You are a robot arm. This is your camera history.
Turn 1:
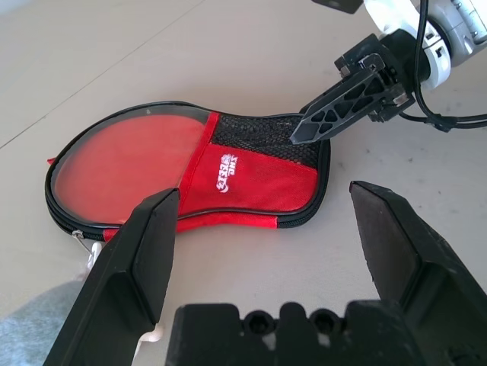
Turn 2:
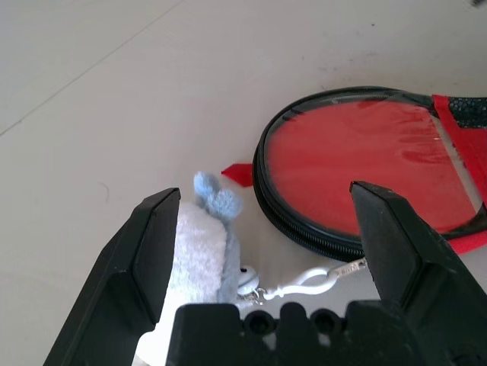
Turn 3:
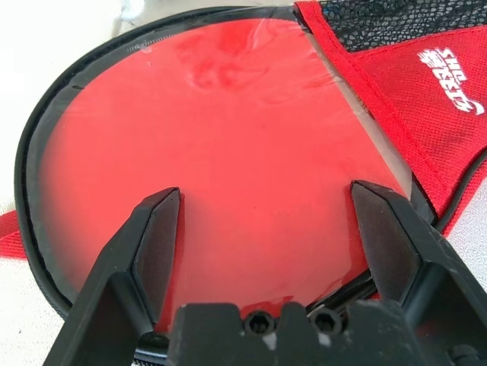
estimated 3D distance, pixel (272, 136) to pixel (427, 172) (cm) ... 6.8
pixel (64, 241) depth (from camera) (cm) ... 12.0
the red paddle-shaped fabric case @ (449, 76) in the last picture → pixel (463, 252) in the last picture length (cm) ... 8.2
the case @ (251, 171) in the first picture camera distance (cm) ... 26.5
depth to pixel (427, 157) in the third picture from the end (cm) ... 29.0
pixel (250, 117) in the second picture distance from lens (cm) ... 31.9
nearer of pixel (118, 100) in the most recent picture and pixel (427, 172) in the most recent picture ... pixel (427, 172) in the most recent picture
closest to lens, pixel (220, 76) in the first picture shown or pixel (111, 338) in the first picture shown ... pixel (111, 338) in the first picture shown
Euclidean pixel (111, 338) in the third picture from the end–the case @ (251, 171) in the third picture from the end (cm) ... 20.2
